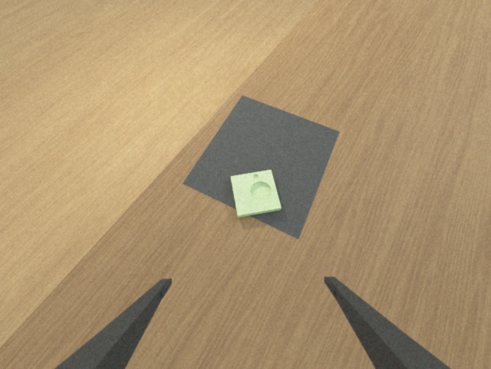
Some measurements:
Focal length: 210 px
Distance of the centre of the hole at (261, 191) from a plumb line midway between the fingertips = 0.189m
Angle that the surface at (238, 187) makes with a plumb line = 90°
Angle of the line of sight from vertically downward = 24°
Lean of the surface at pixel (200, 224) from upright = 90°
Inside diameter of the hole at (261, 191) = 0.049m
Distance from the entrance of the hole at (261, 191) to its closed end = 0.007m
